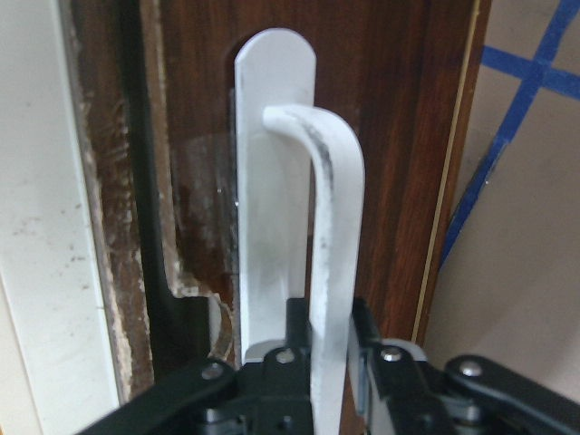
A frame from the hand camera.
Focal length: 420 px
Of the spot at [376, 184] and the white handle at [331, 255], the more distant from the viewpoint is the spot at [376, 184].
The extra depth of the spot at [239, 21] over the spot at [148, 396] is 0.03 m.
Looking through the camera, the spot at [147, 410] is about 0.09 m away.
